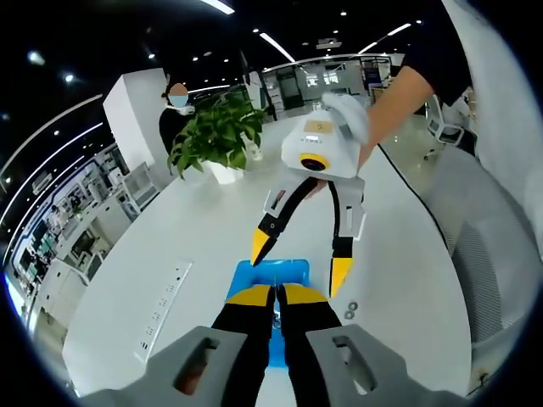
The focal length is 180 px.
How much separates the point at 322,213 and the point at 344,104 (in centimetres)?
31.3

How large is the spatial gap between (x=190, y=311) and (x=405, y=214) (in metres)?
0.500

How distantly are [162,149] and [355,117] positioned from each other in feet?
10.559

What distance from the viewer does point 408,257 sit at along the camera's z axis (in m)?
0.248

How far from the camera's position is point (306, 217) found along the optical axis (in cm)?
42.1

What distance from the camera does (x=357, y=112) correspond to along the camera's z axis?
12.4 cm

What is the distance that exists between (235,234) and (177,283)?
195 mm

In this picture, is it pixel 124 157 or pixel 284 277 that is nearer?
pixel 284 277

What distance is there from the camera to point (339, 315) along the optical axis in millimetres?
219

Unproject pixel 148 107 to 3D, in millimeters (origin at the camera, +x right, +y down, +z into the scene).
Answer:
(-2153, -1660, 2149)

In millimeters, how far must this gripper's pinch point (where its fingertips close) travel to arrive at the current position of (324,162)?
106

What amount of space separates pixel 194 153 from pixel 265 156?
377 millimetres

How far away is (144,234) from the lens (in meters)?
0.586

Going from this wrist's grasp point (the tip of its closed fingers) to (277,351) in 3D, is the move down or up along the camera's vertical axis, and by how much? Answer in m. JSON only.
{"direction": "down", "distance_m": 0.154}

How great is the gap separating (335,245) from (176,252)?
44.5 centimetres

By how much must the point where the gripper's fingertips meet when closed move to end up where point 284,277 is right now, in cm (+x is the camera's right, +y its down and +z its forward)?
(1.3, 6.9, 17.9)

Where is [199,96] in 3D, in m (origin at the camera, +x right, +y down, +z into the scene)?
(-2.140, -3.080, 4.089)

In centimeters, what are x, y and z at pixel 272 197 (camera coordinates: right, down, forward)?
(-0.3, -0.9, 21.5)

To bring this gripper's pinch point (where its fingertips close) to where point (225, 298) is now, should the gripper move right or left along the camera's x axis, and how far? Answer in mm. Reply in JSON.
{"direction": "left", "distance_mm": 98}

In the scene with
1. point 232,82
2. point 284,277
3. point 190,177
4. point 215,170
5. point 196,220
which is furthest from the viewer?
point 232,82

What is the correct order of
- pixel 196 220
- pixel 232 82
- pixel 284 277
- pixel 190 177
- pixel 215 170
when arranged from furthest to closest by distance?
pixel 232 82, pixel 190 177, pixel 215 170, pixel 196 220, pixel 284 277

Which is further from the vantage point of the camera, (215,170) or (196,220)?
(215,170)

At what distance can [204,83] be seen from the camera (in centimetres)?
411.5

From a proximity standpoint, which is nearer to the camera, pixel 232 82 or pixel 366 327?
pixel 366 327

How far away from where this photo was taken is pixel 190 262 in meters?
0.399

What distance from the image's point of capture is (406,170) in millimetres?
1800

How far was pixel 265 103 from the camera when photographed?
1.722 meters
